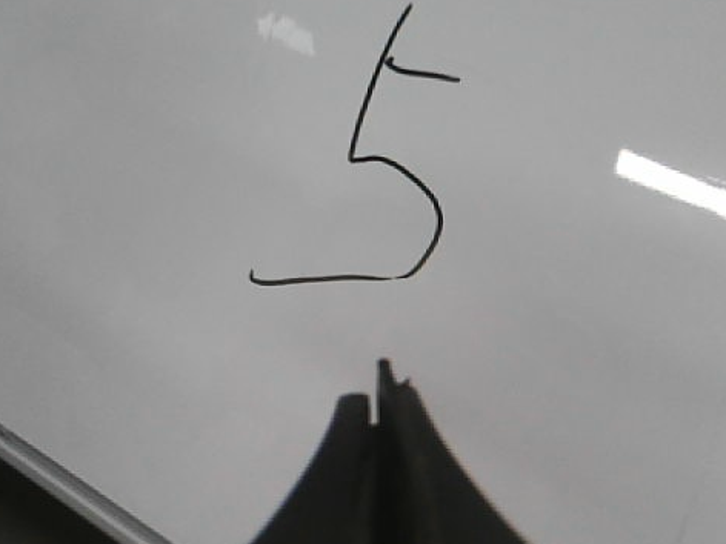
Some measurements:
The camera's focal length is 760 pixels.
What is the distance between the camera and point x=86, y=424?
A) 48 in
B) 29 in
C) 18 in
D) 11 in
C)
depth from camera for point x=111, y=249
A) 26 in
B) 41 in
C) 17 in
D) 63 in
C)
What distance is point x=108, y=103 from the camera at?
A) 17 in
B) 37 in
A)
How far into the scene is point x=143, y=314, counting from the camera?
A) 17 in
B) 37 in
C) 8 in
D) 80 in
A)
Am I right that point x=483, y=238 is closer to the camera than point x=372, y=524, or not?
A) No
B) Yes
A)
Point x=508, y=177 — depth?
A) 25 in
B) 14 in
B)
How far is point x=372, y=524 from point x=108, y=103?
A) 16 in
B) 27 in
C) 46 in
A)
